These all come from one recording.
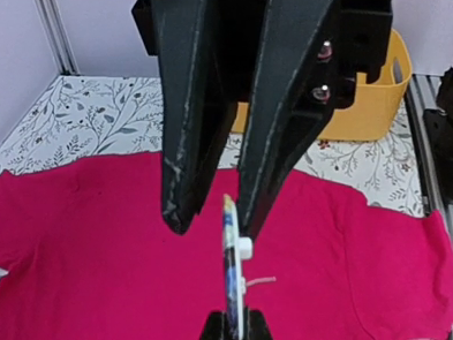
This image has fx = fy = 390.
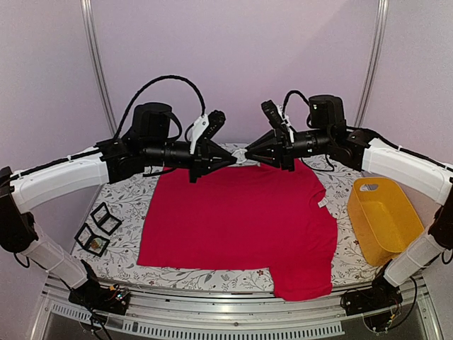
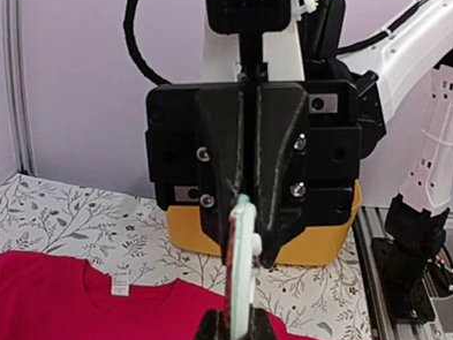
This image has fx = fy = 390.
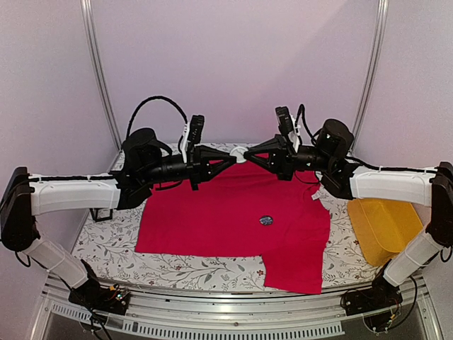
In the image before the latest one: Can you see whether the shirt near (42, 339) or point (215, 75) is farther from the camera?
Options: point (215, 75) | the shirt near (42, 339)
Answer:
the shirt near (42, 339)
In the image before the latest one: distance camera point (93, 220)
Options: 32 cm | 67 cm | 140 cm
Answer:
67 cm
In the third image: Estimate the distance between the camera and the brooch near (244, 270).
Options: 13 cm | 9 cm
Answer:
9 cm
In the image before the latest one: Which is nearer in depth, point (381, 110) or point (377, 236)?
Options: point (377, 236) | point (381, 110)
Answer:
point (381, 110)
